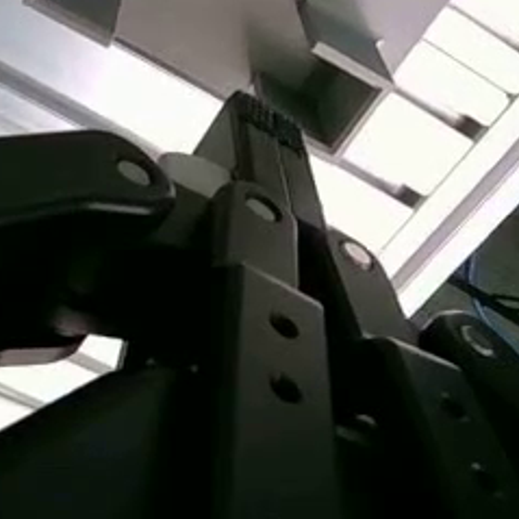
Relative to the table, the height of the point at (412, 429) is 0.260m.
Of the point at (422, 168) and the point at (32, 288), the point at (32, 288) is higher.
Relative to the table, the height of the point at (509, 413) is 0.245m.
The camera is 0.324m above the table.
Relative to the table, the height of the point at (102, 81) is 0.000m.
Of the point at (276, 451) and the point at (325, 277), the point at (325, 277) is lower.
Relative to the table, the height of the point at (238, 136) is 0.185m.
